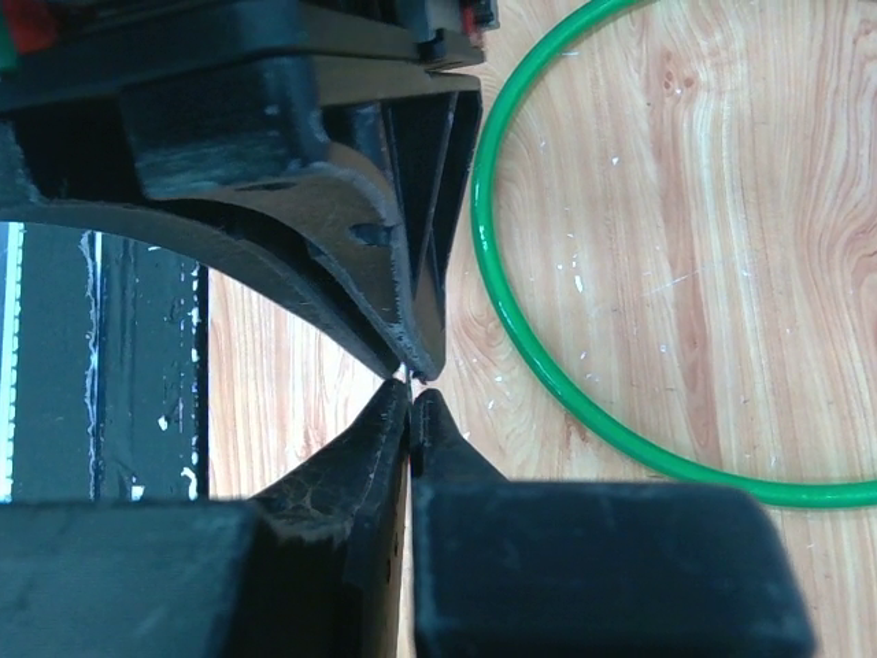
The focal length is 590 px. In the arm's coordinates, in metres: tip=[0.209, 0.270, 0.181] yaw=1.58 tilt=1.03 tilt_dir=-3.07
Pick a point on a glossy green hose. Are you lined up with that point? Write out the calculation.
Glossy green hose: pixel (850, 494)
Going straight down, the gripper lands at: (460, 407)
Gap right in the picture ≈ 0.182 m
Gap up in the picture ≈ -0.041 m
Picture right, in the arm's axes = (cos(yaw), sin(yaw)) = (cos(1.58), sin(1.58)) = (-0.009, 1.000)
Picture up, in the arm's axes = (-sin(yaw), cos(yaw)) = (-1.000, -0.009)
Move = gap right · picture right + gap up · picture up = 0.182 · (-0.009, 1.000) + (-0.041) · (-1.000, -0.009) = (0.039, 0.182) m
Target = tip + move = (0.209, 0.270) + (0.039, 0.182) = (0.248, 0.452) m
Length of the move = √(0.039² + 0.182²) = 0.186 m
Lined up (within 0.02 m)? 0.186 ≥ 0.02, so no
